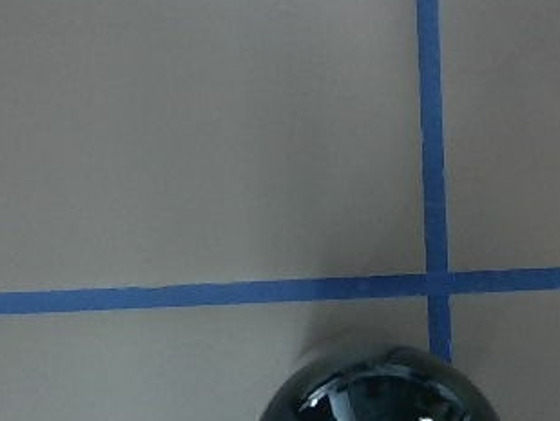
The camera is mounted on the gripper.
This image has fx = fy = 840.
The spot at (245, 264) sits 14.8in from the camera.
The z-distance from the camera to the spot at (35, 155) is 15.2in.
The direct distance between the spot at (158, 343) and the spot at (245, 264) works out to 2.1in.
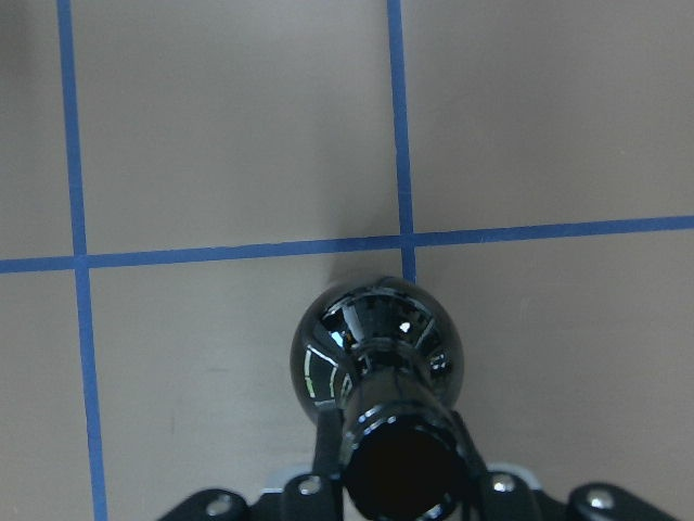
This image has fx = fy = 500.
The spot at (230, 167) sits 14.3in from the camera.
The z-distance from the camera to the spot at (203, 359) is 14.4in.
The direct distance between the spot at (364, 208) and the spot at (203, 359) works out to 6.4in.
